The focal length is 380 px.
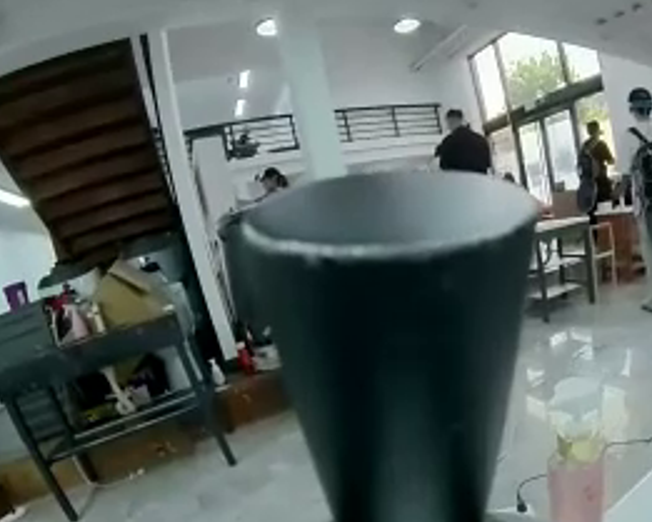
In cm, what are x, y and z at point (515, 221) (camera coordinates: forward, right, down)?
(5.4, 2.9, -0.7)

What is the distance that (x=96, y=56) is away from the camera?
2.557 meters

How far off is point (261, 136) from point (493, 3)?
623.9 centimetres

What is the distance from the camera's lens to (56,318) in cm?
217.2

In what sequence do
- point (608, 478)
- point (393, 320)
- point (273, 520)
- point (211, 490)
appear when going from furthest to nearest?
point (211, 490) > point (273, 520) > point (608, 478) > point (393, 320)

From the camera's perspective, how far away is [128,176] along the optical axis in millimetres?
3604

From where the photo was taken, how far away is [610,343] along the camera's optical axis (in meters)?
2.076

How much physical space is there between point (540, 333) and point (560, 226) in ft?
3.134

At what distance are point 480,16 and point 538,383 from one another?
10.439 feet

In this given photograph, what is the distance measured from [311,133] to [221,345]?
1534mm

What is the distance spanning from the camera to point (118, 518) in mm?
1550

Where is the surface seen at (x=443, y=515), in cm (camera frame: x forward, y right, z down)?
(5.4, 2.0, 4.4)

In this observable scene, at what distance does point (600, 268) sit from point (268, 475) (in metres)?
3.821

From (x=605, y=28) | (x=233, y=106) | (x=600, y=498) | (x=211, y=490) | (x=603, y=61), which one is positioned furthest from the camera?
(x=233, y=106)

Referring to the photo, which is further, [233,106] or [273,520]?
[233,106]

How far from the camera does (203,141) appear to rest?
3.706 metres

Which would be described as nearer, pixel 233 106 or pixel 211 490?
pixel 211 490

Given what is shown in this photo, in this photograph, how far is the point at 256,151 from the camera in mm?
8468

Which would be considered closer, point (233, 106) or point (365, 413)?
point (365, 413)

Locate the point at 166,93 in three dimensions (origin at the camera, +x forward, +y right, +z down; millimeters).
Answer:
(2685, -1161, -1222)

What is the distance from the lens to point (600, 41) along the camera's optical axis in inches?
139.37

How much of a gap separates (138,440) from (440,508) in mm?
2595

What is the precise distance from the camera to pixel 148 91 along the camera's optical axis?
10.392 ft
